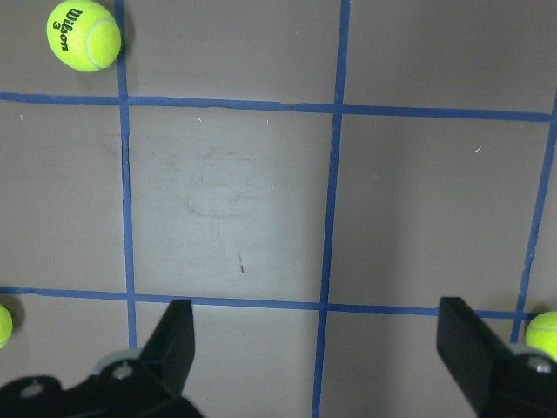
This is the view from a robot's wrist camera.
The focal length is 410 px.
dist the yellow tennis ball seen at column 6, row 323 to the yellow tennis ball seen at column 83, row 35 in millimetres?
351
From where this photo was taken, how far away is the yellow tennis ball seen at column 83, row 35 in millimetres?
383
